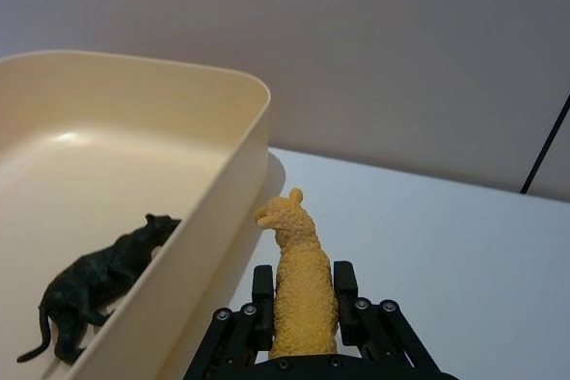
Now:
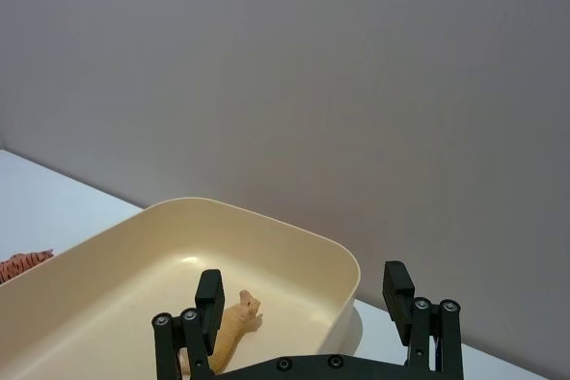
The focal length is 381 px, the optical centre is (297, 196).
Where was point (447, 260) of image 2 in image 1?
[367, 75]
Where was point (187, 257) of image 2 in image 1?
[61, 134]
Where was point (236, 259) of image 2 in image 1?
[122, 127]
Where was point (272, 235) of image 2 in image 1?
[160, 82]
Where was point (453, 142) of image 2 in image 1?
out of view
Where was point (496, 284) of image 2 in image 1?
[422, 91]
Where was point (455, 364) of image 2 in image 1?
on the gripper
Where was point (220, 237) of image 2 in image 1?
[98, 102]
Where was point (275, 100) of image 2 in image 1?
out of view
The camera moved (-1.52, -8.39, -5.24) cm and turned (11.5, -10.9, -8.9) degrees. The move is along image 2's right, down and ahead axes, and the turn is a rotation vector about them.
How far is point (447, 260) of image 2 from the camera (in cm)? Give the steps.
Match in image 1: (367, 75)
Lens distortion: small
With the camera's turn undone = (367, 75) rotated by (-11.5, 10.9, 8.9) degrees = (454, 169)
Shift in y = 169 - 260 = -91 px
Pixels from centre = 169 - 196 = -27 px
Depth = (focal length * move down - pixels from centre * move ahead) / shift = (381 * (-8.39) - (-27) * (-5.24)) / (-91) = (-3196.59 - 141.48) / (-91) = -3338.07 / (-91) = 36.7 cm
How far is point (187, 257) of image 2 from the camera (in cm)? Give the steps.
Match in image 1: (61, 134)
Lens distortion: small
With the camera's turn undone = (61, 134) rotated by (-11.5, 10.9, 8.9) degrees = (160, 186)
Shift in y = 186 - 257 = -71 px
Pixels from centre = 186 - 196 = -10 px
Depth = (focal length * move down - pixels from centre * move ahead) / shift = (381 * (-8.39) - (-10) * (-5.24)) / (-71) = (-3196.59 - 52.4) / (-71) = -3248.99 / (-71) = 45.8 cm
